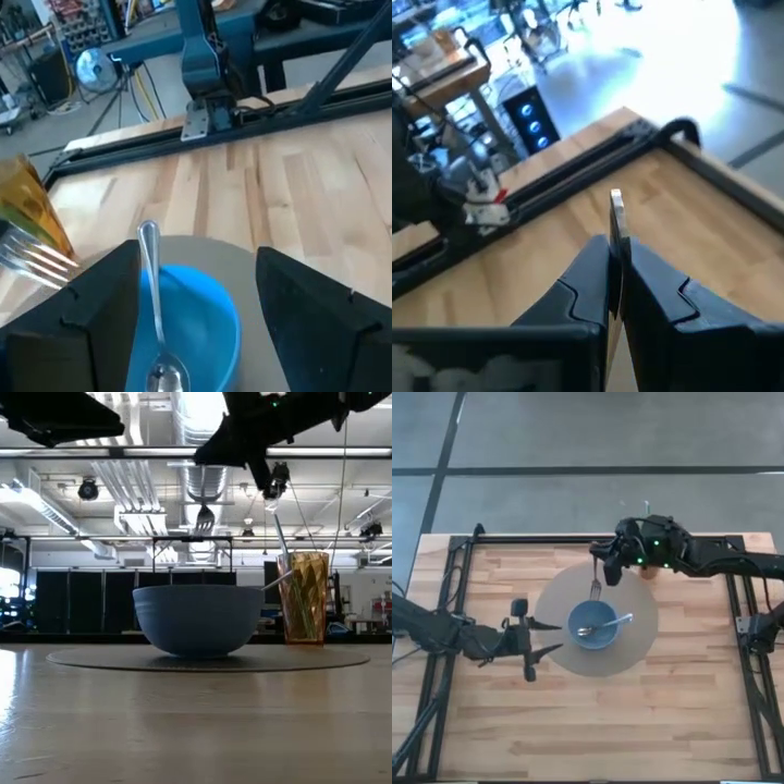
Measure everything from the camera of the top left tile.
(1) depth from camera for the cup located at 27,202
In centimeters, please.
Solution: Roughly 43.3 cm from the viewpoint.
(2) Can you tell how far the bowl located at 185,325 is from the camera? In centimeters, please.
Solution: Looks like 33.4 cm.
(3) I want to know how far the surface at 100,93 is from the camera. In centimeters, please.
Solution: 378.2 cm from the camera.
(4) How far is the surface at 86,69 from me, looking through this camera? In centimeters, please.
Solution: Looks like 352.8 cm.
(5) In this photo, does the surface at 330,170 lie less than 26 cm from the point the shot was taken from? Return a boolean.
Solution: false
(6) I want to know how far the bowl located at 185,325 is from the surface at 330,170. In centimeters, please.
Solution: roughly 29.9 cm
